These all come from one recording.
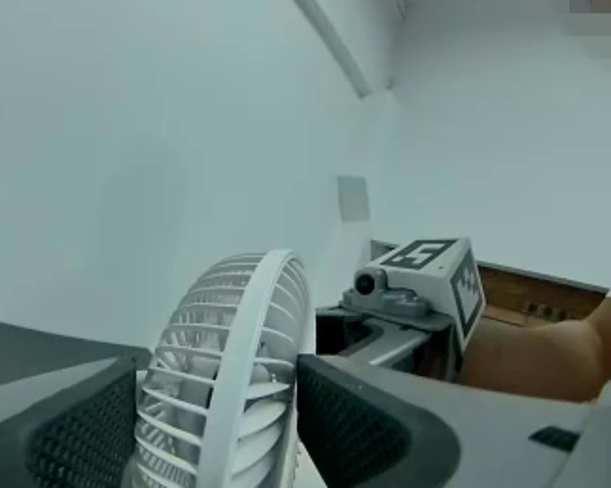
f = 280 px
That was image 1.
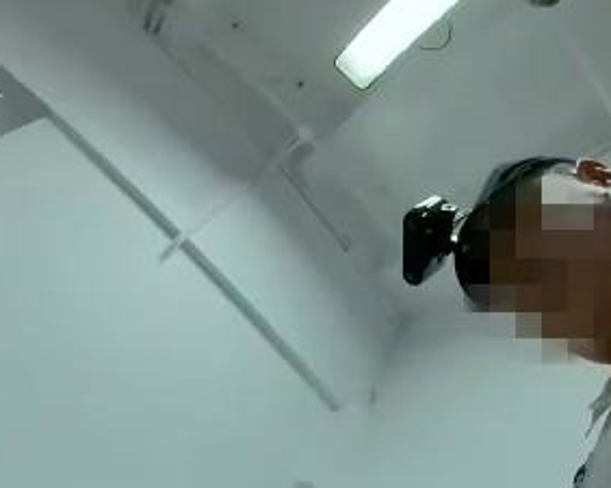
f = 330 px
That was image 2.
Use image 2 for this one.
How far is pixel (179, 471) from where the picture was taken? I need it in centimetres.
roughly 100.8 cm
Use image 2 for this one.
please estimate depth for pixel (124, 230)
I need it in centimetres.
roughly 141.9 cm
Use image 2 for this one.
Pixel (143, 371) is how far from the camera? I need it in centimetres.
roughly 113.6 cm
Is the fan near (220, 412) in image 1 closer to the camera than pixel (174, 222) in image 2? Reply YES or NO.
YES
